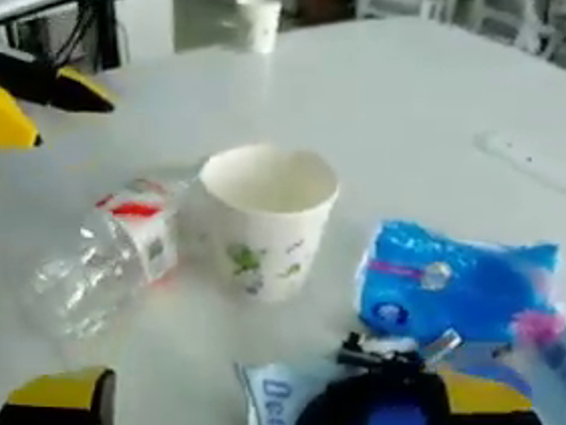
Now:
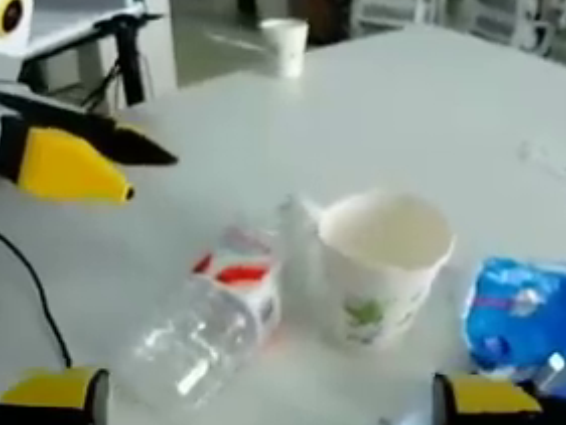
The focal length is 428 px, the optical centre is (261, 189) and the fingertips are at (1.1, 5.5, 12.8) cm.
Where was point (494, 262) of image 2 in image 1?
[396, 226]
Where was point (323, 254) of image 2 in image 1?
[205, 198]
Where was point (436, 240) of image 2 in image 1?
[319, 193]
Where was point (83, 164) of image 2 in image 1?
[1, 113]
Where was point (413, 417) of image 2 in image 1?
[273, 368]
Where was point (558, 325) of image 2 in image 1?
[470, 302]
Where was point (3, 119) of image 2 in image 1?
out of view
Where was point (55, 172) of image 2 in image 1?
out of view
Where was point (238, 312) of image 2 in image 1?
[124, 245]
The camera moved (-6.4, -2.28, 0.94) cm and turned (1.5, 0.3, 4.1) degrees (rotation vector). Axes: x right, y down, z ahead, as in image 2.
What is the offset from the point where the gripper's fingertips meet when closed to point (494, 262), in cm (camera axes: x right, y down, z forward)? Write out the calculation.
Same point in image 1: (396, 226)
Lens distortion: too large to triangulate
Depth by eye ≈ 23.2 cm
Right of the camera ≈ 14.3 cm
Down from the camera ≈ 4.5 cm
Offset = (right, down, depth) − fingertips = (14.3, 4.5, 23.2) − (1.1, 5.5, 12.8) = (13.2, -1.0, 10.4) cm
Between the fingers? no
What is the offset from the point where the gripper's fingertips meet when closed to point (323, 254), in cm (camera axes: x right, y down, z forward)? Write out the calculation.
Same point in image 1: (205, 198)
Lens distortion: small
Without the rotation = (205, 198) rotated by (-1.5, -0.3, -4.1) degrees = (204, 213)
Parallax in x = 204 − 323 = -119 px
Pixels from centre = 204 − 261 = -57 px
Depth = (focal length × move right − pixels from centre × move ahead) ÷ parallax = (428 × (-6.4) − (-57) × 0.94) ÷ (-119) = (-2739.2 − (-53.58)) ÷ (-119) = -2685.62 ÷ (-119) = 22.6 cm
Right of the camera = (x − centre x) × depth ÷ focal length = (323 − 261) × 22.6 ÷ 428 = 3.3 cm
Down from the camera = (y − centre y) × depth ÷ focal length = (254 − 189) × 22.6 ÷ 428 = 3.4 cm
Offset = (right, down, depth) − fingertips = (3.3, 3.4, 22.6) − (1.1, 5.5, 12.8) = (2.2, -2.1, 9.8) cm
Between the fingers? no
